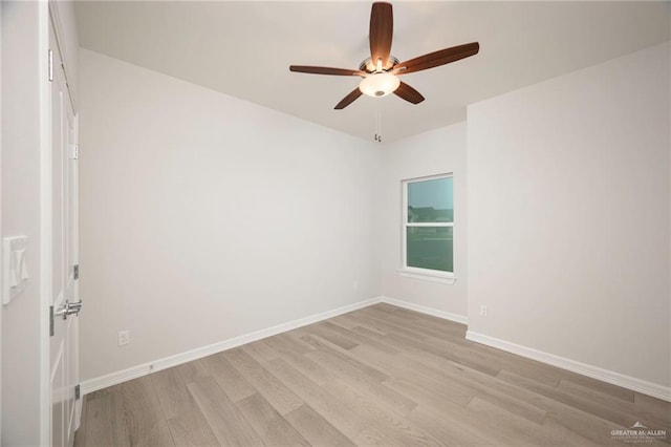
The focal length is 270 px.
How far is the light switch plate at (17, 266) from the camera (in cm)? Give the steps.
Edges: (7, 236), (7, 304)
Physical span ≈ 16.6 cm
Apparent span = 304 − 236 = 68 px
Distance = focal length × physical span / apparent span = 270 × 16.6 / 68 = 65.9 cm
